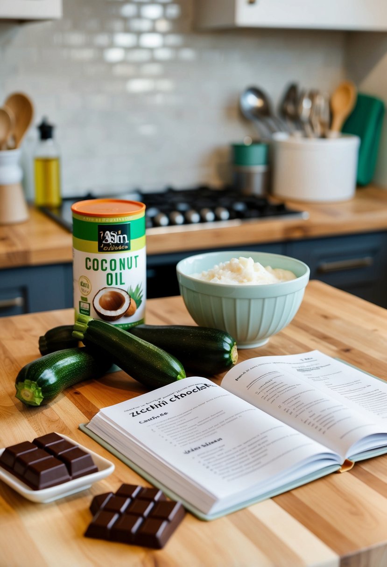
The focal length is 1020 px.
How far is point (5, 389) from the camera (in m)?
1.312
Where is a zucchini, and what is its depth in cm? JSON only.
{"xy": [130, 352], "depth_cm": 129.7}
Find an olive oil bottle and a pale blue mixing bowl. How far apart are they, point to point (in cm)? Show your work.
Olive oil bottle: at (47, 168), depth ≈ 233.7 cm
Pale blue mixing bowl: at (242, 299), depth ≈ 137.3 cm
Gap in the image plane ≈ 49.3 cm
Depth gap = 233.7 − 137.3 = 96.4 cm
Total distance = √(gap in the image plane² + depth gap²) = √(49.3² + 96.4²) = 108.3 cm
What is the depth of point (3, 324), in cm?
155.0
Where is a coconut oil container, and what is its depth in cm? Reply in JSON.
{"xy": [110, 260], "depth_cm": 134.4}
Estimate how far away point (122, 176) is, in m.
2.586
